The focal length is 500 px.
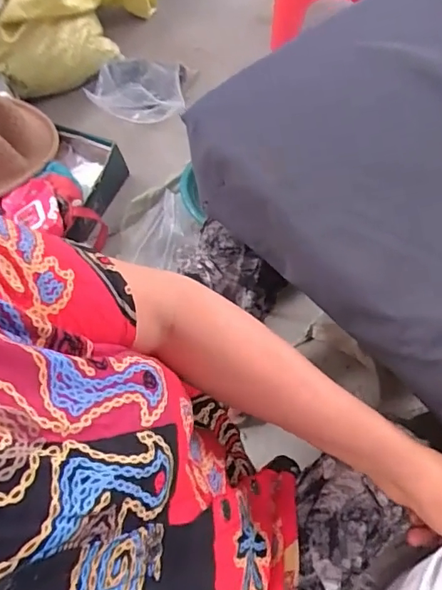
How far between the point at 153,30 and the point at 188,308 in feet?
3.936

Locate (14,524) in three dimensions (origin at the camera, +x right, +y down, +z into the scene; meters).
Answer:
(-0.083, 0.092, 0.214)

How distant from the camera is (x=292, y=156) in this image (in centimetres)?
50.8

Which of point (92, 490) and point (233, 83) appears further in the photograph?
point (233, 83)

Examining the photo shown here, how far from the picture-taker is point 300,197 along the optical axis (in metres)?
0.491

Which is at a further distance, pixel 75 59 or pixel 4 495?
pixel 75 59

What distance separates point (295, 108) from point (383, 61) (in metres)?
0.130

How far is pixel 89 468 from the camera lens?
0.255 meters

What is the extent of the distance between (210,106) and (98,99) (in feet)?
2.247

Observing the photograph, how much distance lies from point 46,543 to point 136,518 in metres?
0.063

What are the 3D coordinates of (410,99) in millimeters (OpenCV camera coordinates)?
(207, -214, 517)

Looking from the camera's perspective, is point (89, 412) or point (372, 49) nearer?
point (89, 412)

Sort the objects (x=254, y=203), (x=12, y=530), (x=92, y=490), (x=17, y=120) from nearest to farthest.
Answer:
1. (x=12, y=530)
2. (x=92, y=490)
3. (x=254, y=203)
4. (x=17, y=120)

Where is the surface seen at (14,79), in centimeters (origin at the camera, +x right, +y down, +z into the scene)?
(-47.3, -49.8, 113.9)

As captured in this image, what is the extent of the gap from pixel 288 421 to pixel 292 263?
16.9 cm

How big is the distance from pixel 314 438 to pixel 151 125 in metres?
0.947

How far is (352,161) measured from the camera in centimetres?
50.5

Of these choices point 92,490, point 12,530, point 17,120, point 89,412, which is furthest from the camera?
point 17,120

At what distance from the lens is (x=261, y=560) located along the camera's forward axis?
0.386 meters

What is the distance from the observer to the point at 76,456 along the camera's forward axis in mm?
256

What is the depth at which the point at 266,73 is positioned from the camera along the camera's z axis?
538 mm

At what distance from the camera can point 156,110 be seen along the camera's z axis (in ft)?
3.703

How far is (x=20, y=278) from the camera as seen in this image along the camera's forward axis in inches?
11.30
